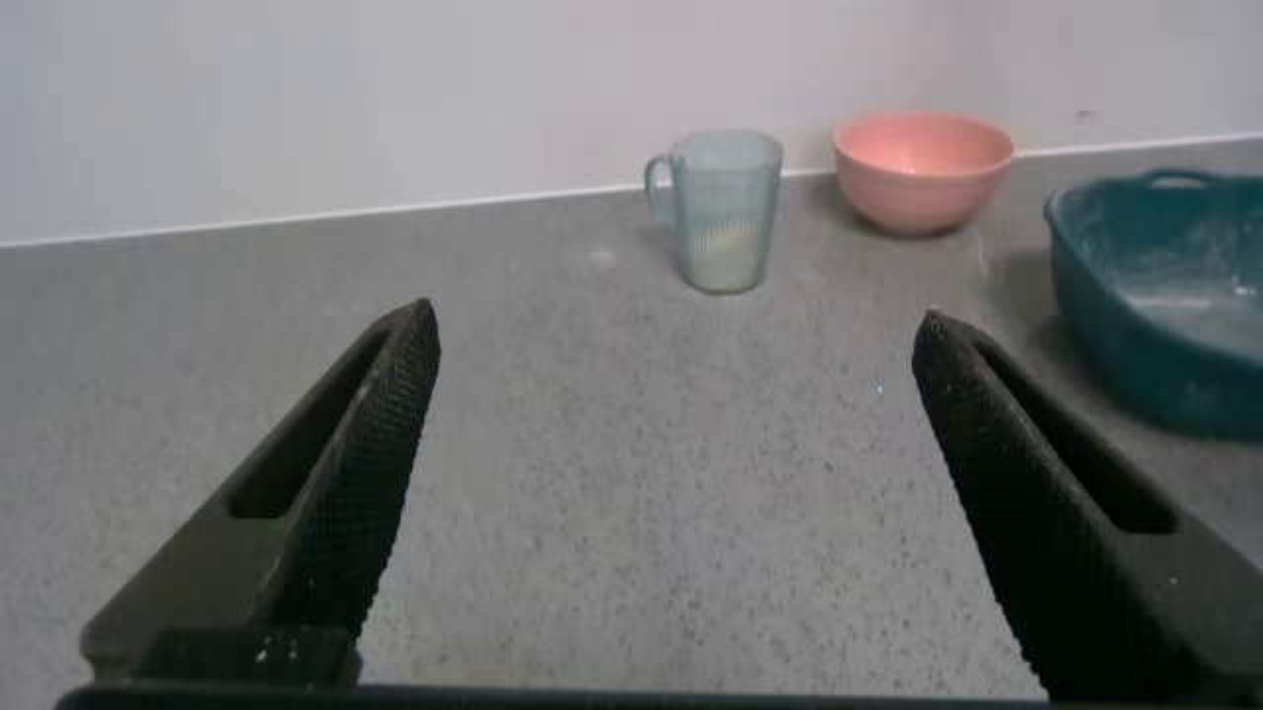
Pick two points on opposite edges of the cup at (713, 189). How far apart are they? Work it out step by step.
True size ≈ 13.0 cm
Edges: (713, 131), (713, 292)
Size in the image = 292 - 131 = 161 px
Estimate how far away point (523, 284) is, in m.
0.56
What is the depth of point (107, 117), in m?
0.63
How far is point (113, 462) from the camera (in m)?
0.42
